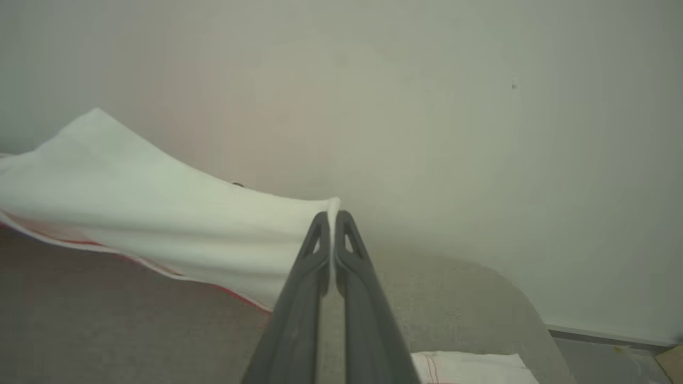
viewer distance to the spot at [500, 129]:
37.6 centimetres
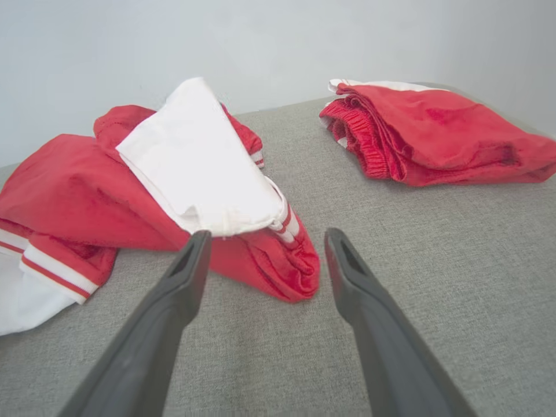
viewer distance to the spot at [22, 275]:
18.9 centimetres
